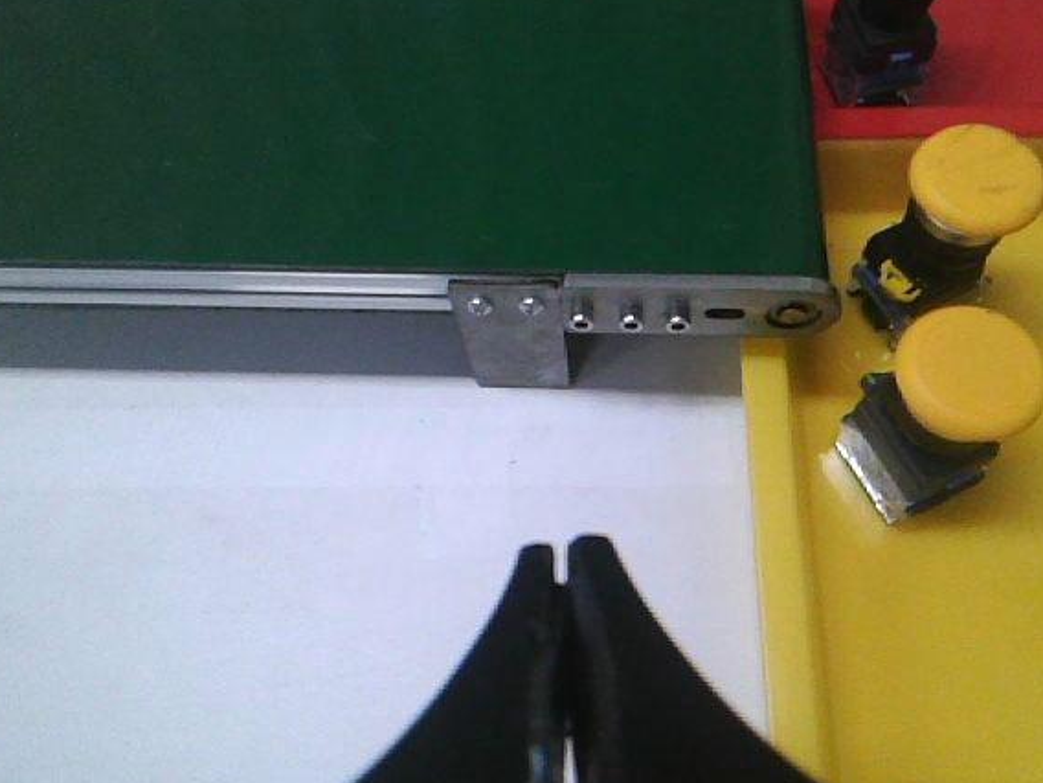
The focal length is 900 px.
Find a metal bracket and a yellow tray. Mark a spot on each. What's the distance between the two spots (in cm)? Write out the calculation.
Metal bracket: at (509, 320), depth ≈ 28.1 cm
Yellow tray: at (953, 690), depth ≈ 27.3 cm
Offset in the image plane ≈ 17.4 cm
Depth offset = 28.1 - 27.3 = 0.8 cm
Distance = √(offset in the image plane² + depth offset²) = √(17.4² + 0.8²) = 17.4 cm
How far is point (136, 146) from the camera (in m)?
0.29
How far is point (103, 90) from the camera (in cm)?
30.3
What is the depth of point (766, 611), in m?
0.26
